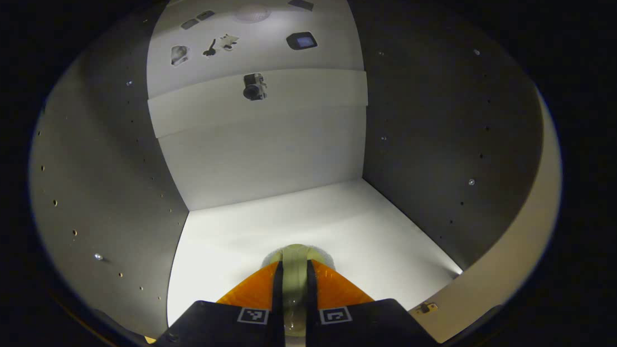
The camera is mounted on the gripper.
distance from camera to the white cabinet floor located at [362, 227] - 0.24 meters
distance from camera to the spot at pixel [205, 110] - 0.22 meters
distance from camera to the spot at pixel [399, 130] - 0.24 meters
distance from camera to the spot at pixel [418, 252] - 0.18 meters
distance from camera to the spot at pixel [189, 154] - 0.24 meters
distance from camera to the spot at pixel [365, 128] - 0.32 meters
